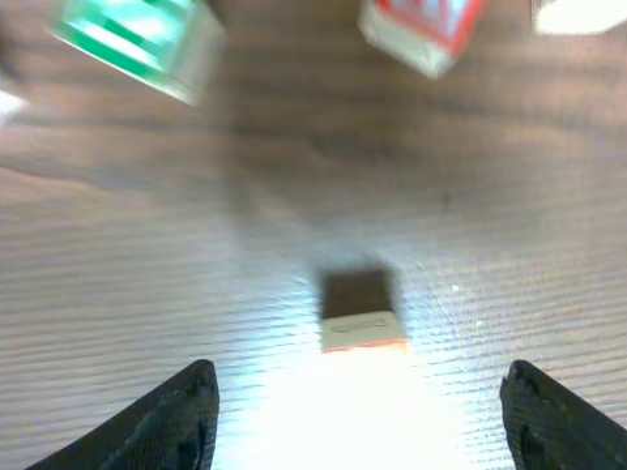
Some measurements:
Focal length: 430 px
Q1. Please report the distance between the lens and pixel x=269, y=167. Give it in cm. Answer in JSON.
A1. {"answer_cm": 15.7}

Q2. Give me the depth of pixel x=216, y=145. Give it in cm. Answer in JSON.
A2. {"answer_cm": 15.6}

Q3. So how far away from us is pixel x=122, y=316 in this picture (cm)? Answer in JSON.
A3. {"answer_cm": 16.5}

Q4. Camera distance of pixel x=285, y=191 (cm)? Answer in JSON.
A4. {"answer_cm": 15.8}

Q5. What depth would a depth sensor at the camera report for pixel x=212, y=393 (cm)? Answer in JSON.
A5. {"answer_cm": 9.9}

